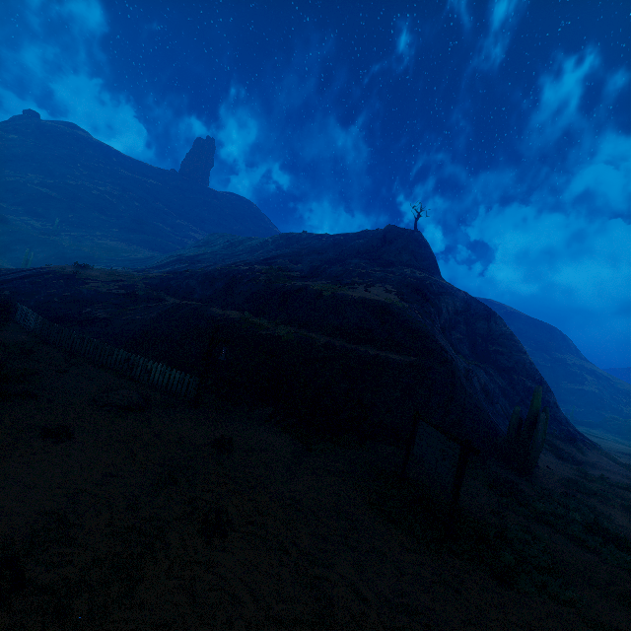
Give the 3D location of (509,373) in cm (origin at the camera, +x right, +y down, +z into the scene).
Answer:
(1812, 540, 2952)

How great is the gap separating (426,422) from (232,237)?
70.5m

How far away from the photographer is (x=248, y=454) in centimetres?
899

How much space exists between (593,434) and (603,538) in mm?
59244

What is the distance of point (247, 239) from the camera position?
6538 centimetres

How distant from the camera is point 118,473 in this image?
21.1 ft

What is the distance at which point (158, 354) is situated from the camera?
51.7 ft

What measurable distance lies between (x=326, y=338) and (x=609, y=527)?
40.0 feet

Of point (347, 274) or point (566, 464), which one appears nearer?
point (566, 464)

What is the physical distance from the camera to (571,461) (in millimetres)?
21312

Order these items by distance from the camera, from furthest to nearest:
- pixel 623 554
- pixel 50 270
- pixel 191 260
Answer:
pixel 191 260
pixel 50 270
pixel 623 554

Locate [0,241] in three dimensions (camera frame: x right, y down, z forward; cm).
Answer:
(-6222, -1470, 6231)

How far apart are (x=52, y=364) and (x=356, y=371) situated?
12558mm

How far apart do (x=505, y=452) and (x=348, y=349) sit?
9.56 meters

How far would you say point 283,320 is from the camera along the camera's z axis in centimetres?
1902

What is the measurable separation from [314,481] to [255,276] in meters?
20.5

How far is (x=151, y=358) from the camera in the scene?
1553 cm

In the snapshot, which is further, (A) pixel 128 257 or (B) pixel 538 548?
(A) pixel 128 257

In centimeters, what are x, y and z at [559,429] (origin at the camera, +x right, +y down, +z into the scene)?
(2046, 955, 2645)

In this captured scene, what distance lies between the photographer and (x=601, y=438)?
49688 millimetres

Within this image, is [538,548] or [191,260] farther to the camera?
[191,260]

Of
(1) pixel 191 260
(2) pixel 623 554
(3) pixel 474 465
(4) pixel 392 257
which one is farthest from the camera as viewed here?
(1) pixel 191 260

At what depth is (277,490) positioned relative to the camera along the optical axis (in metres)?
7.48
